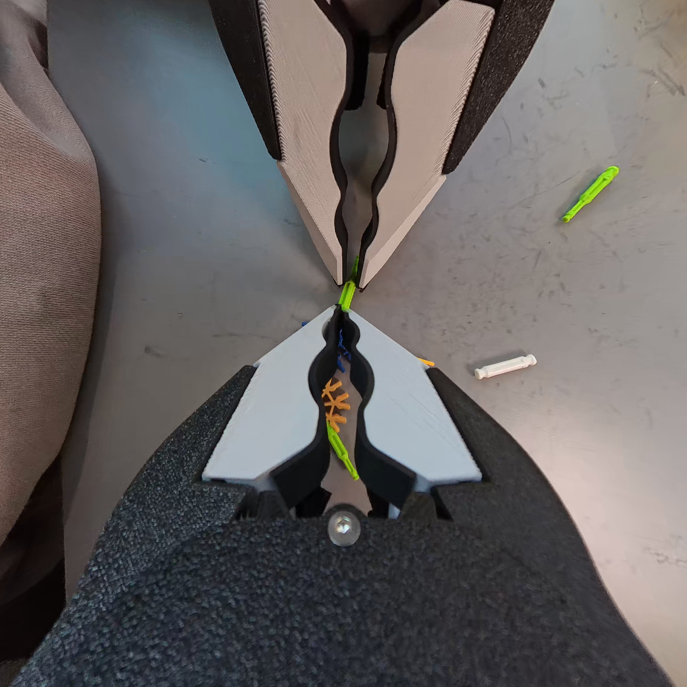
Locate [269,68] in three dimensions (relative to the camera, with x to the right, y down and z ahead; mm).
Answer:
(-23, -84, 88)

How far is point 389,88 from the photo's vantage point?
0.089 metres

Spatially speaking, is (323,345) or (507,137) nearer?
(323,345)

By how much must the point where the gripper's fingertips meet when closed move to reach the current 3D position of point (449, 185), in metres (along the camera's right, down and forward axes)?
(0.059, -0.073, 0.007)

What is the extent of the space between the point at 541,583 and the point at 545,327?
0.505 feet

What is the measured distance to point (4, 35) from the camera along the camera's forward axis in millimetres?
139

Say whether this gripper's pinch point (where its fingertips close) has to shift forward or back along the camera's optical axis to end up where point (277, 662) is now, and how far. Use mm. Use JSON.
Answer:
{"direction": "back", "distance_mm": 115}

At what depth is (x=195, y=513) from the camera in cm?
5.8

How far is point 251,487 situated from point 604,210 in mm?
222

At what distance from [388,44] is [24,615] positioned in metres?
0.362

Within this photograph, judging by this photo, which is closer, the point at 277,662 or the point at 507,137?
the point at 277,662

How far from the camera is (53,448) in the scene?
0.140m

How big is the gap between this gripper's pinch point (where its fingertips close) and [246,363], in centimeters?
6.1

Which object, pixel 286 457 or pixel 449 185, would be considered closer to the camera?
pixel 286 457

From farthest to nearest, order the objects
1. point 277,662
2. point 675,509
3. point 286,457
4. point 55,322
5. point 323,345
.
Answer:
point 675,509 > point 55,322 > point 323,345 > point 286,457 > point 277,662

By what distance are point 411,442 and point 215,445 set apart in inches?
1.91

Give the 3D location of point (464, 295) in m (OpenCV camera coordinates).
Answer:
(0.068, -0.027, 0.163)

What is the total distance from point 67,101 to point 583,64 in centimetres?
27.7

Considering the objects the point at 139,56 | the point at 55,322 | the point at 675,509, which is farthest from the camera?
the point at 675,509

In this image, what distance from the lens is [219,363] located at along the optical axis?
0.161m

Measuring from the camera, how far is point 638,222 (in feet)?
0.536

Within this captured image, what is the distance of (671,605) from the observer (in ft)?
0.578

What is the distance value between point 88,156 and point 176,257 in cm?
6.1

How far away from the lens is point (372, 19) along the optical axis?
0.095 meters

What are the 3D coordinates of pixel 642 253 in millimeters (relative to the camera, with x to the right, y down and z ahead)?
(171, -52, 164)

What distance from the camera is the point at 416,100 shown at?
0.091 meters

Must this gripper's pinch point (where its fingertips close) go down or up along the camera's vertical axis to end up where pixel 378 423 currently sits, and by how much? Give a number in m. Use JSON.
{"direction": "down", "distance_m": 0.036}
